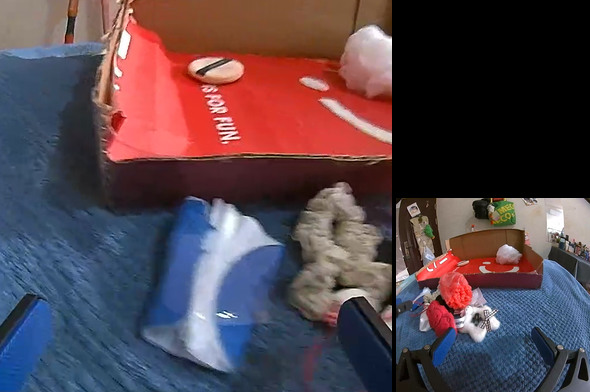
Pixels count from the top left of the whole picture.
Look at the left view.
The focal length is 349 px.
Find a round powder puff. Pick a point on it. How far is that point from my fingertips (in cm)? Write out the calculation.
Where the fingertips would meet: pixel (191, 291), depth ~ 13.1 cm
Round powder puff: pixel (212, 69), depth ~ 31.2 cm
Ahead = object depth - fingertip depth = 31.2 - 13.1 = 18.1 cm
Right of the fingertips ~ 2.0 cm
Down from the fingertips ~ -15.8 cm
Distance = sqrt(ahead**2 + right**2 + down**2) = sqrt(18.1**2 + 2.0**2 + (-15.8)**2) = 24.1 cm
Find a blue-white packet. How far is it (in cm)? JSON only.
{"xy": [212, 284], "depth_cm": 14.0}
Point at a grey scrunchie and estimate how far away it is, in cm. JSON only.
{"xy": [337, 251], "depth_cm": 14.7}
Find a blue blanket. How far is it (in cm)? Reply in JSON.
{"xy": [26, 206], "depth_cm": 17.9}
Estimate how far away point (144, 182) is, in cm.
16.8
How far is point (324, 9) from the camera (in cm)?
34.9
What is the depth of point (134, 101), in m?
0.23
